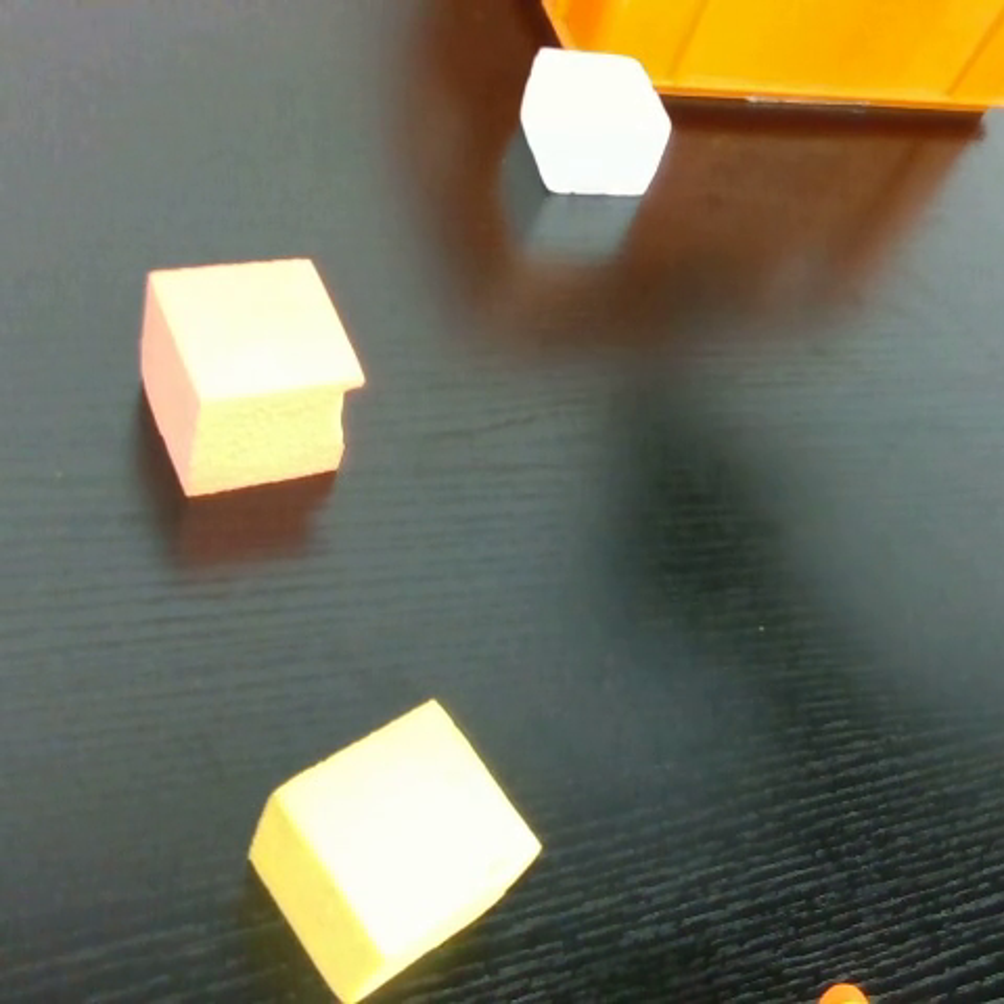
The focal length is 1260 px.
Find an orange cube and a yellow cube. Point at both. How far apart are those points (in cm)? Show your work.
Orange cube: pixel (247, 364), depth ≈ 27.9 cm
Yellow cube: pixel (392, 841), depth ≈ 23.0 cm
Difference across the image ≈ 10.2 cm
Depth difference = 27.9 - 23.0 = 4.9 cm
Straight-line distance = √(difference across the image² + depth difference²) = √(10.2² + 4.9²) = 11.3 cm
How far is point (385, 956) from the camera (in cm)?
22.1
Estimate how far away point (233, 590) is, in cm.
28.8
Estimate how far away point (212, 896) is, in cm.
25.0
